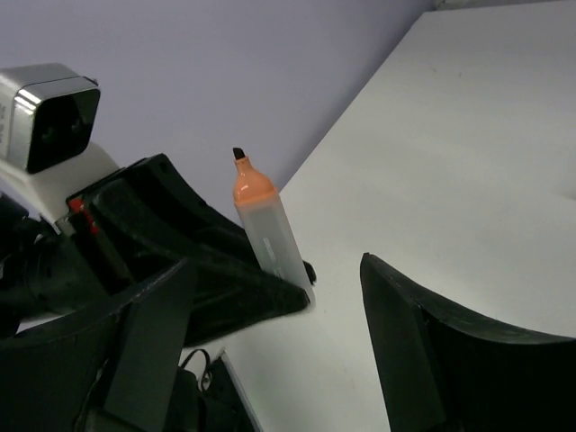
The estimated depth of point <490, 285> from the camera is 35 cm.
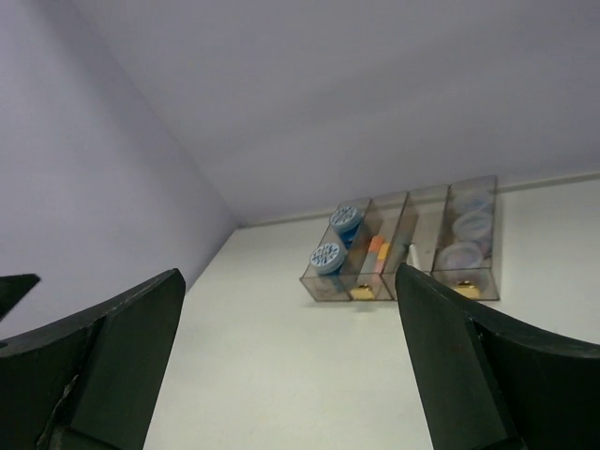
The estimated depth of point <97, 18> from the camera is 85 cm.
